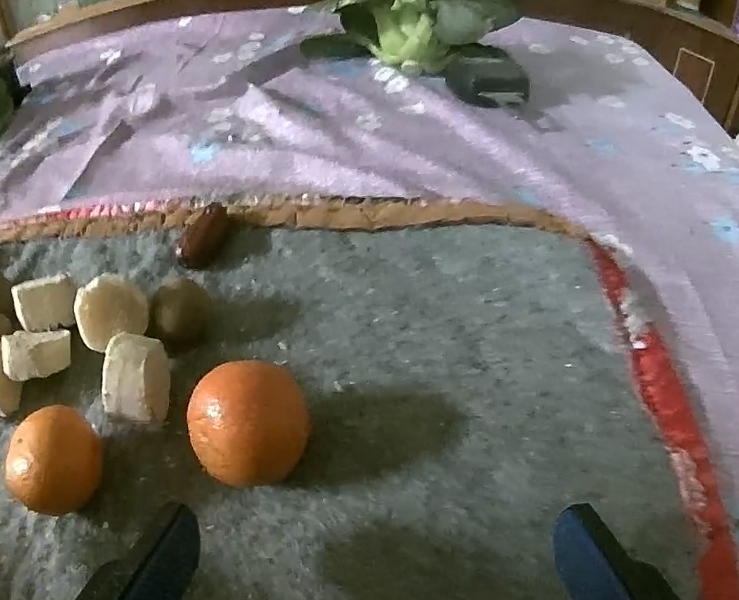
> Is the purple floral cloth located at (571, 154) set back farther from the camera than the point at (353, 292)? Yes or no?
yes
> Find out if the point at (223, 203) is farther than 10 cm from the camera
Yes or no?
yes
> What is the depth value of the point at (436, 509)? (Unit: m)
0.131 m
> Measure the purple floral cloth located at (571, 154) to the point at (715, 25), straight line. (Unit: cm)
127.6 cm
